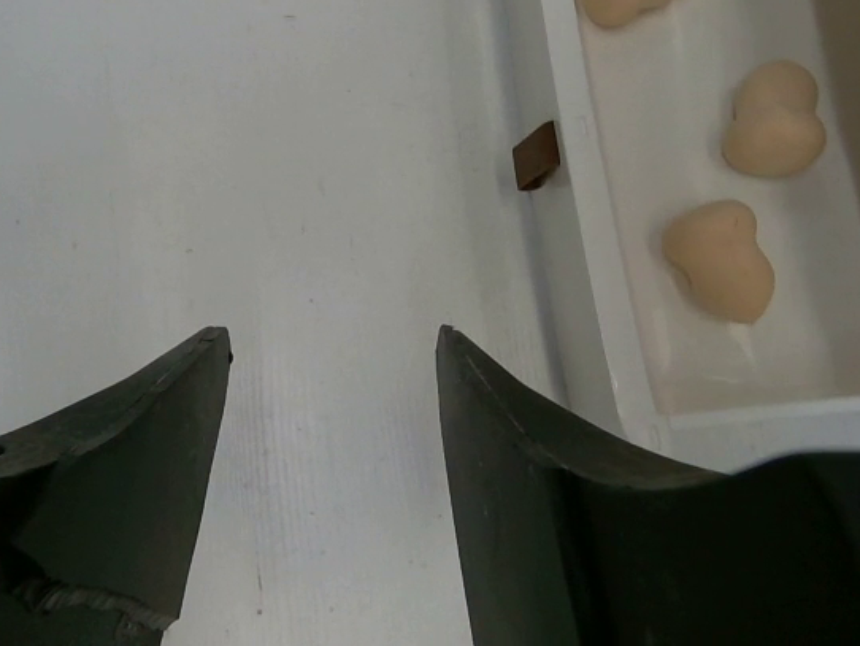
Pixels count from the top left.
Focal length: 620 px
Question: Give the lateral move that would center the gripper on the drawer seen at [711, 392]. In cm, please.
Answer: Close to 17.5 cm right.

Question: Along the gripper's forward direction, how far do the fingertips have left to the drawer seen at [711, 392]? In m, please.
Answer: Something like 0.062 m.

